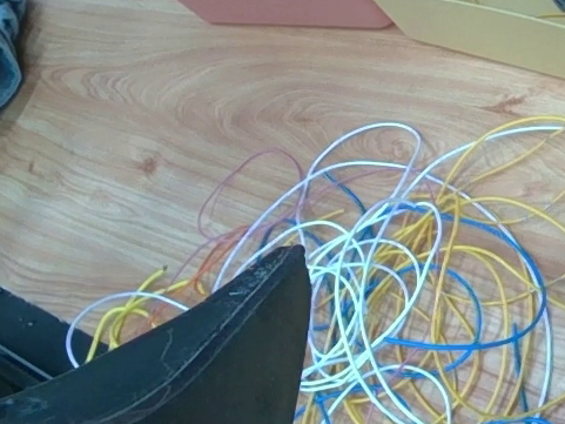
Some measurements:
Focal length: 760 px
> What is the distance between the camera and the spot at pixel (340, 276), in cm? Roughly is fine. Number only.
38
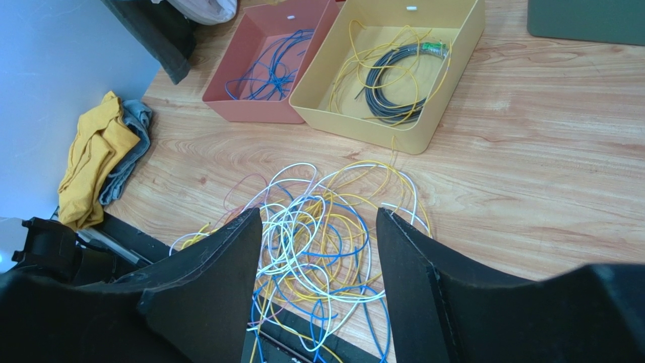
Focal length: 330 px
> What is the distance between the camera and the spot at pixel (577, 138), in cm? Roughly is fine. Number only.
31
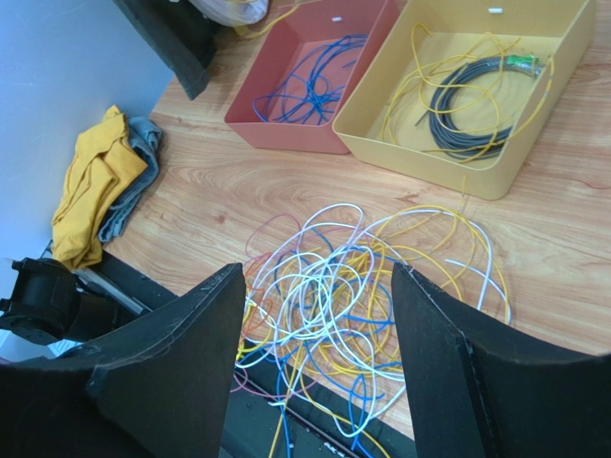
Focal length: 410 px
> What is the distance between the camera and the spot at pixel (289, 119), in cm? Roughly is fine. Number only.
57
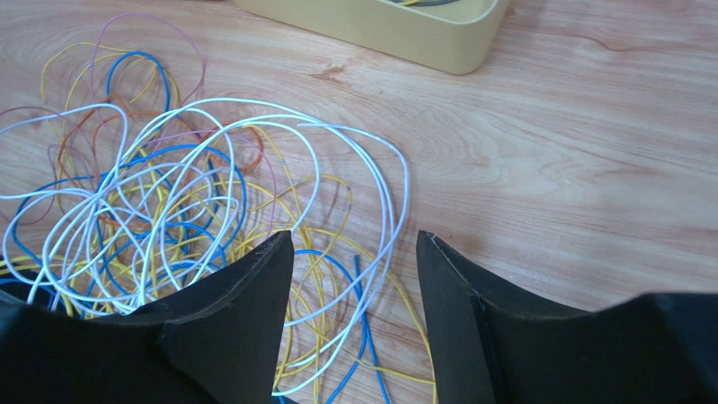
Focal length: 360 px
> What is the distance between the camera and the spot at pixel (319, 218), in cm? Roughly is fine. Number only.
23
